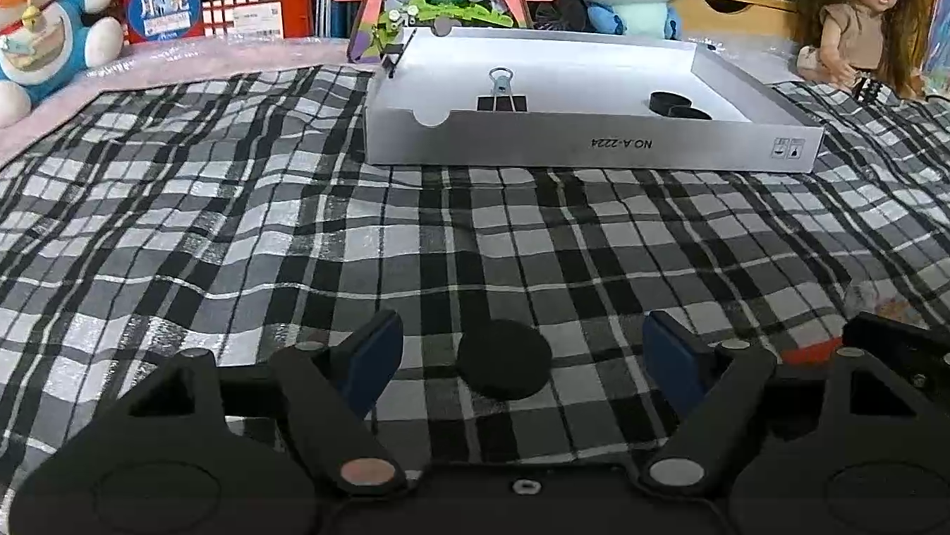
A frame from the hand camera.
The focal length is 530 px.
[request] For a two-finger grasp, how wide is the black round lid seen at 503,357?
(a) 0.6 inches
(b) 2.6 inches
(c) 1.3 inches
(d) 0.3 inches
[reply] c
